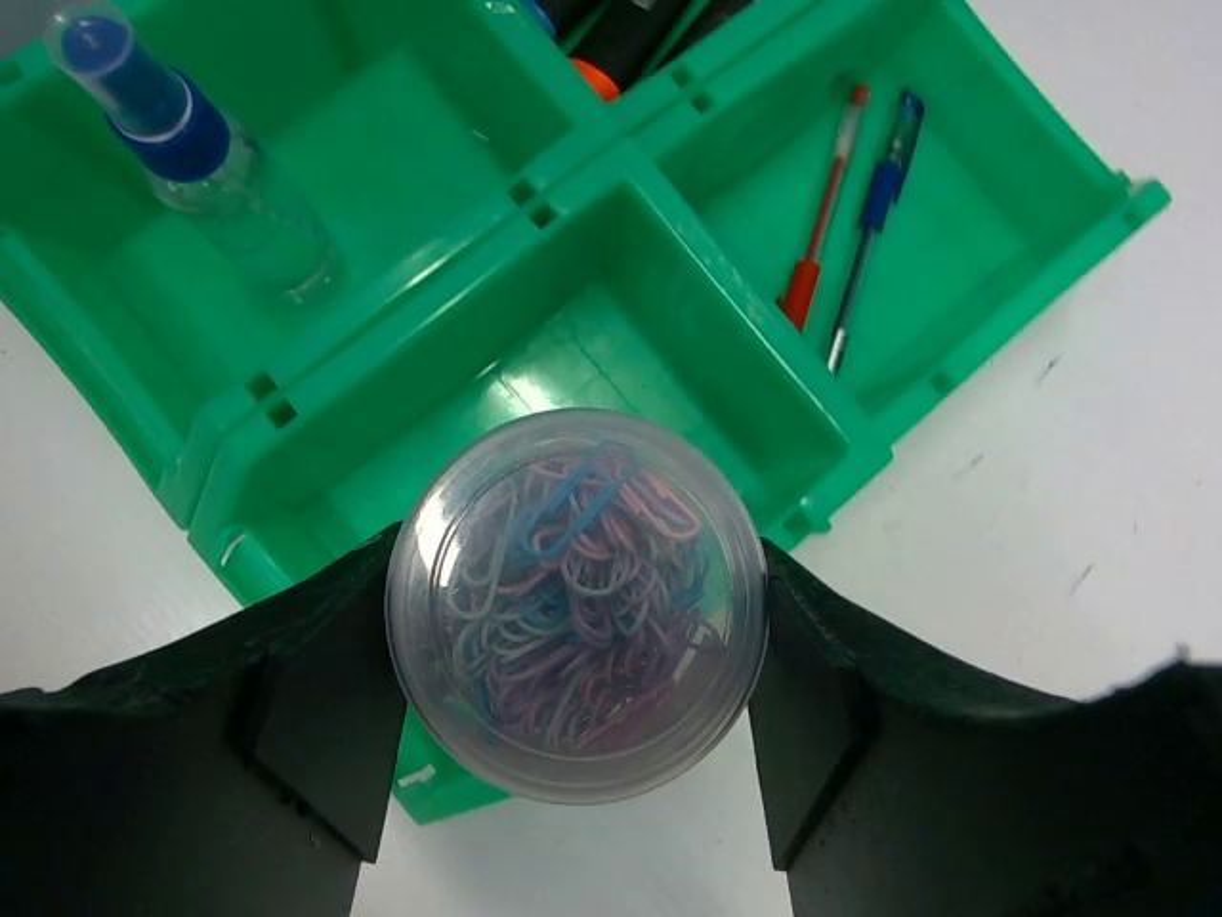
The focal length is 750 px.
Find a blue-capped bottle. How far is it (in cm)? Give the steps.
Location: (210, 170)
Edges: (156, 192), (227, 117)
Size in the image = sqrt((227 - 156)**2 + (192 - 117)**2) = 103 px
Real size ~ 2.7 cm
Depth = focal length * real size / size in the image = 750 * 2.7 / 103 = 19.7 cm
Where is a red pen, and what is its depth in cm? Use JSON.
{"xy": [842, 157], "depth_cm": 30.5}
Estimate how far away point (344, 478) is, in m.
0.26
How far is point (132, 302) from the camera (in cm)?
26.7
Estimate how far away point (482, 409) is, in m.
0.28
